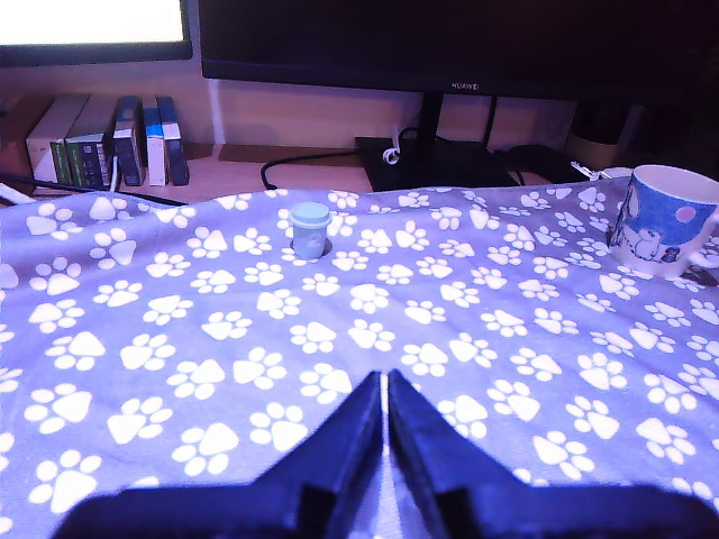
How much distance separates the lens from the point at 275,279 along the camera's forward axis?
36.3cm

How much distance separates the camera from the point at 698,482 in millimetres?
270

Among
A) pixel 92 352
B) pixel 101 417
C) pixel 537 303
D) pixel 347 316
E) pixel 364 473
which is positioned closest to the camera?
pixel 364 473

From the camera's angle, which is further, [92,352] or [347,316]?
[347,316]

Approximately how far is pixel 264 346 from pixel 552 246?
27.9 cm

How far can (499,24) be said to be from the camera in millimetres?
516

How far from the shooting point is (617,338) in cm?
35.9

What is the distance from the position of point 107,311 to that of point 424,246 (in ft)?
0.790

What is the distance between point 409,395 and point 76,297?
0.290 m

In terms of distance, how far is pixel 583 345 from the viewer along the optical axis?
34.8cm

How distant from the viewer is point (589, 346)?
13.67 inches

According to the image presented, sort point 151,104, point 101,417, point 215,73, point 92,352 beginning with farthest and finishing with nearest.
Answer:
1. point 151,104
2. point 215,73
3. point 92,352
4. point 101,417

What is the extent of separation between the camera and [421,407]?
0.345 ft

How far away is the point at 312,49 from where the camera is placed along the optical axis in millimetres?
501

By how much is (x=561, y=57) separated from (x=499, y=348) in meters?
0.375

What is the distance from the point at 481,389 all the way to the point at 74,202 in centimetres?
31.2

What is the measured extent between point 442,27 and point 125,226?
14.01 inches

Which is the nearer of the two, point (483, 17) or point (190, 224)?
point (190, 224)

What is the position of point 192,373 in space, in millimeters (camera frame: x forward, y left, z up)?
(288, 96, -57)

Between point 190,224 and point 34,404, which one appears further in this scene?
point 190,224

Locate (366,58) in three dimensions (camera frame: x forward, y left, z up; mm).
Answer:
(514, -4, 218)

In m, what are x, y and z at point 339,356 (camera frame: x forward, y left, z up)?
(0.311, 0.014, -0.051)

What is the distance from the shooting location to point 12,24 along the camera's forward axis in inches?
16.74
